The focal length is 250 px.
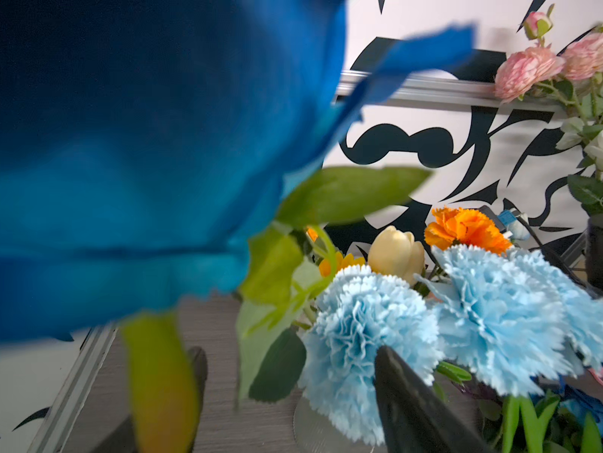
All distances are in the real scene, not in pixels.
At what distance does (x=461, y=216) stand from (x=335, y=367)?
0.187m

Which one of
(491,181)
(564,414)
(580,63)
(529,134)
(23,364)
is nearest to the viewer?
(23,364)

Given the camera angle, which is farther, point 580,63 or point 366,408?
point 580,63

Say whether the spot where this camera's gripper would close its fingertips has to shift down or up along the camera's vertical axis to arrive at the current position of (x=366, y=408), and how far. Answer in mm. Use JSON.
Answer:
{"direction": "down", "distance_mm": 23}

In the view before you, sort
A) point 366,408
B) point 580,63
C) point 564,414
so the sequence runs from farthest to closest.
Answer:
point 564,414, point 580,63, point 366,408

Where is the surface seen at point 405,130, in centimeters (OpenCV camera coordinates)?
(19.4, -17.1, 48.4)

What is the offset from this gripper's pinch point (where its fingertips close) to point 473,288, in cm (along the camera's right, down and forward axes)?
(8.7, -2.0, 3.0)

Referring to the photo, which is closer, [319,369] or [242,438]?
[319,369]

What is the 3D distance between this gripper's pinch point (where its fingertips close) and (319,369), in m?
0.027

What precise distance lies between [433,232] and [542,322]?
0.411 feet

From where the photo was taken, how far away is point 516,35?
0.413 metres

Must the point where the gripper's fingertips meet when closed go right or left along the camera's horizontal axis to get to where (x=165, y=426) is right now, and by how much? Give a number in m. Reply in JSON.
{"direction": "left", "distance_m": 0.027}

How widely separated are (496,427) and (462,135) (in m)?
0.466

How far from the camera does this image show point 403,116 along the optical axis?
468 millimetres

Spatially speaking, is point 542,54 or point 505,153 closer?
point 542,54

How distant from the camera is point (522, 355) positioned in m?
0.119

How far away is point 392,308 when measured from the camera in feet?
0.401

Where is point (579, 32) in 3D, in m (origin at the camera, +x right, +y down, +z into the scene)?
(0.446, -0.294, 0.426)

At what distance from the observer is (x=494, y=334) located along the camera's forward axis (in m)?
0.121

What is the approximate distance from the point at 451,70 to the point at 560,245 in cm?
63.3

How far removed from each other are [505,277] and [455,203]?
0.537 meters

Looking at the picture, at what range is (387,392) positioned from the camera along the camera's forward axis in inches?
3.55

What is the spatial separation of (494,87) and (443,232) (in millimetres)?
327

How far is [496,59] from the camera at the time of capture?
0.431 m

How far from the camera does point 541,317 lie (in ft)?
0.418

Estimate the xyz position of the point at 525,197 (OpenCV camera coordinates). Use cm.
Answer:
(52.6, -6.6, 63.1)

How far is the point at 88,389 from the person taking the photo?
382mm
